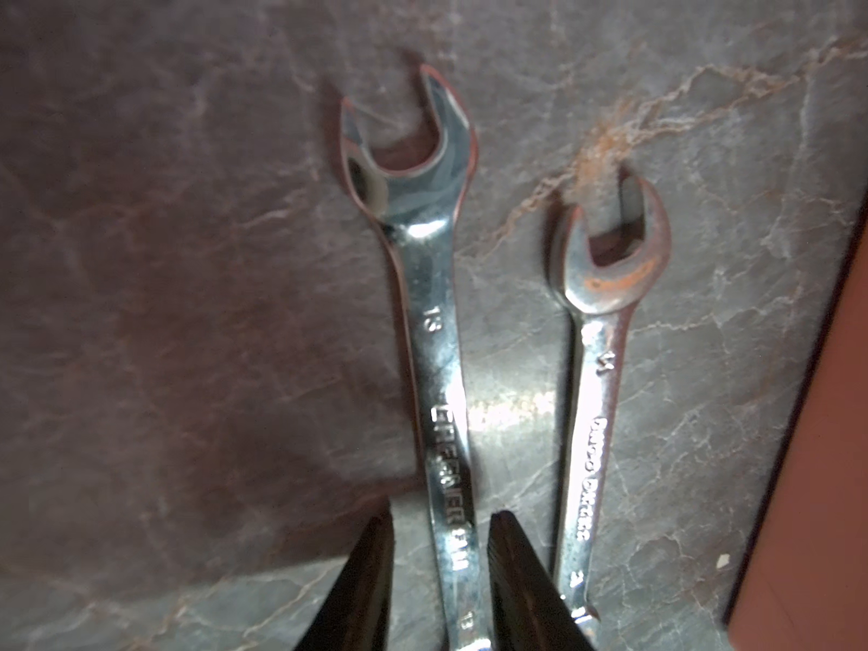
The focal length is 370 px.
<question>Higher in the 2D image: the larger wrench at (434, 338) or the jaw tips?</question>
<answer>The larger wrench at (434, 338)</answer>
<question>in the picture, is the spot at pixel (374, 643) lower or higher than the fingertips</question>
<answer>Lower</answer>
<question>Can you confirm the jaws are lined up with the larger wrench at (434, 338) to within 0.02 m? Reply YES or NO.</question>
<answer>NO</answer>
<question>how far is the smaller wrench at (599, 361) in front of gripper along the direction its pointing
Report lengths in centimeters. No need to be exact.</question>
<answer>Roughly 2 cm</answer>
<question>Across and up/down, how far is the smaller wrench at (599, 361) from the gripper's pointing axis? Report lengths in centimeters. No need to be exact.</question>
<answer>Right by 4 cm, then up by 4 cm</answer>
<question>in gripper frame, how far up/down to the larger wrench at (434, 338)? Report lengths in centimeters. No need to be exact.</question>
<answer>Up by 5 cm</answer>
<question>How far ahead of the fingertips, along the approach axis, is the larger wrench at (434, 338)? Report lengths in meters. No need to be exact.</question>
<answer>Roughly 0.01 m</answer>
